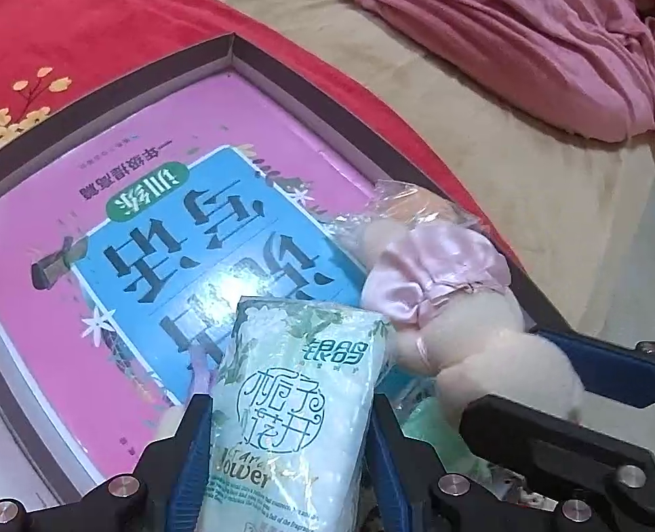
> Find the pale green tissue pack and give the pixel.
(295, 430)
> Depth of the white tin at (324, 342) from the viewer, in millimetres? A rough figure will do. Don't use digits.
Not in this picture.
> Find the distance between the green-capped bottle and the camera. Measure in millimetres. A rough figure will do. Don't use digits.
Green-capped bottle not found.
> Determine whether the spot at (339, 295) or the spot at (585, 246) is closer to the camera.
The spot at (339, 295).
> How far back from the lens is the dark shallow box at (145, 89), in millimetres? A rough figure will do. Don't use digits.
Two hundred twenty-nine millimetres.
